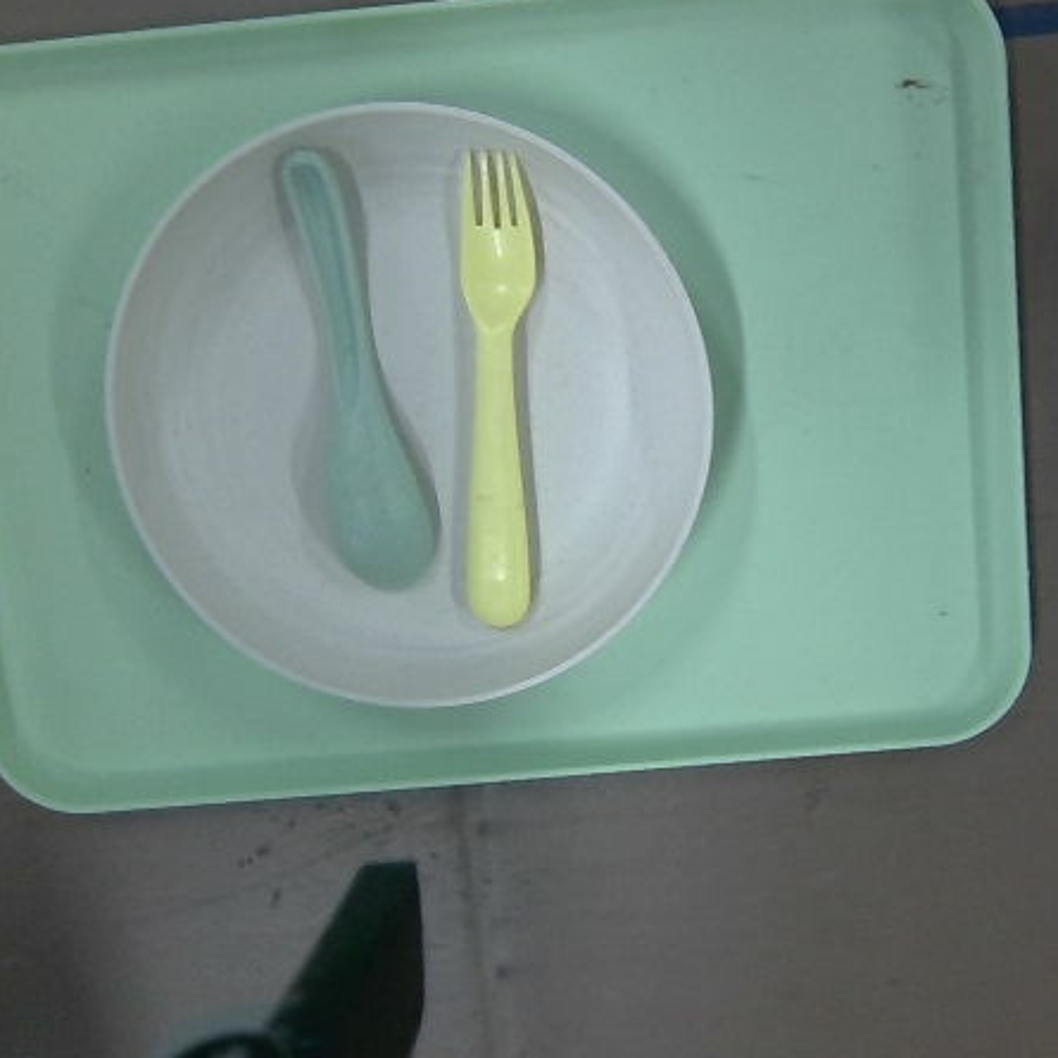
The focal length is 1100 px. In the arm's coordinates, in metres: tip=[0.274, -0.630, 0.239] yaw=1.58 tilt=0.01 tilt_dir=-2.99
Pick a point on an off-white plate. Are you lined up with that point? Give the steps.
Off-white plate: at (217, 379)
Going straight down, the gripper lands at: (708, 589)
Gap right in the picture ≈ -0.167 m
Gap up in the picture ≈ 0.078 m
Picture right, in the arm's axes = (cos(yaw), sin(yaw)) = (cos(1.58), sin(1.58)) = (-0.009, 1.000)
Picture up, in the arm's axes = (-sin(yaw), cos(yaw)) = (-1.000, -0.009)
Move = gap right · picture right + gap up · picture up = -0.167 · (-0.009, 1.000) + 0.078 · (-1.000, -0.009) = (-0.076, -0.168) m
Target = tip + move = (0.274, -0.630) + (-0.076, -0.168) = (0.198, -0.798) m
Length of the move = √((-0.076)² + (-0.168)²) = 0.184 m
Lined up (within 0.02 m)? 0.184 ≥ 0.02, so no
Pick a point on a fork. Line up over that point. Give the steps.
Fork: at (498, 196)
Going straight down, the gripper lands at: (708, 589)
Gap right in the picture ≈ -0.068 m
Gap up in the picture ≈ 0.136 m
Picture right, in the arm's axes = (cos(yaw), sin(yaw)) = (cos(1.58), sin(1.58)) = (-0.009, 1.000)
Picture up, in the arm's axes = (-sin(yaw), cos(yaw)) = (-1.000, -0.009)
Move = gap right · picture right + gap up · picture up = -0.068 · (-0.009, 1.000) + 0.136 · (-1.000, -0.009) = (-0.135, -0.069) m
Target = tip + move = (0.274, -0.630) + (-0.135, -0.069) = (0.139, -0.699) m
Length of the move = √((-0.135)² + (-0.069)²) = 0.152 m
Lined up to begin with (within 0.02 m)? 0.152 ≥ 0.02, so no
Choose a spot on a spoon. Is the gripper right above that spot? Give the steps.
Spoon: at (381, 512)
Going straight down, the gripper lands at: (708, 589)
Gap right in the picture ≈ -0.114 m
Gap up in the picture ≈ 0.030 m
Picture right, in the arm's axes = (cos(yaw), sin(yaw)) = (cos(1.58), sin(1.58)) = (-0.009, 1.000)
Picture up, in the arm's axes = (-sin(yaw), cos(yaw)) = (-1.000, -0.009)
Move = gap right · picture right + gap up · picture up = -0.114 · (-0.009, 1.000) + 0.030 · (-1.000, -0.009) = (-0.029, -0.114) m
Target = tip + move = (0.274, -0.630) + (-0.029, -0.114) = (0.245, -0.744) m
Length of the move = √((-0.029)² + (-0.114)²) = 0.118 m
Lined up (within 0.02 m)? 0.118 ≥ 0.02, so no
